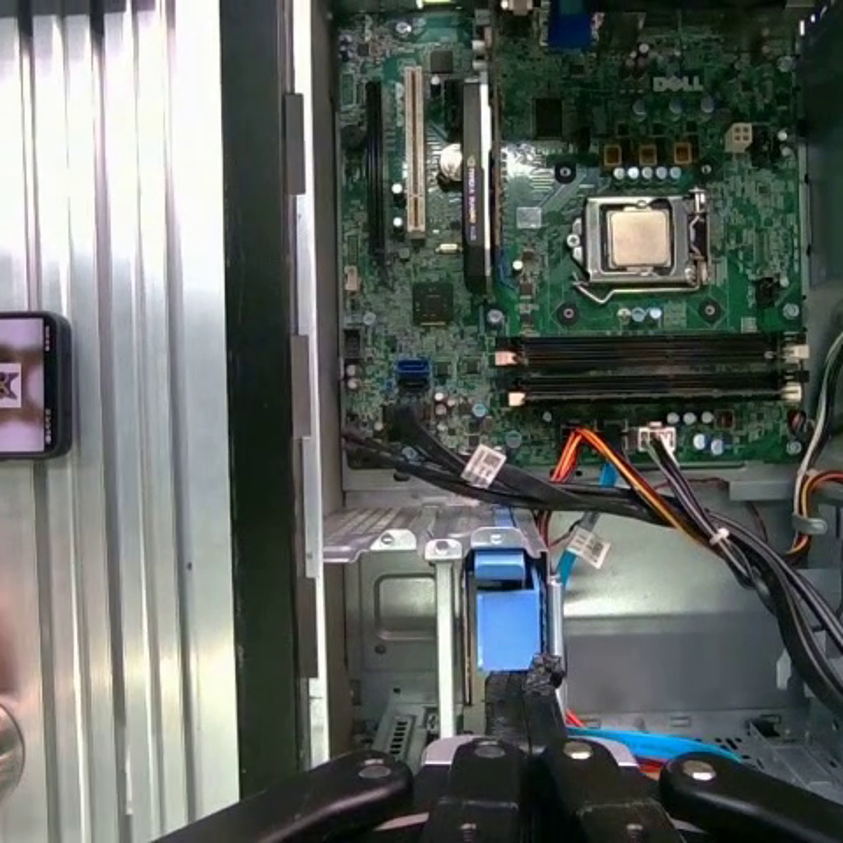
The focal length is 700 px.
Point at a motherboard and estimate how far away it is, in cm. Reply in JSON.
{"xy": [573, 185], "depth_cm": 36.7}
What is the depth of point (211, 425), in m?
0.386
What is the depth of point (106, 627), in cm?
38.9
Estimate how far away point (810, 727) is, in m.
0.370
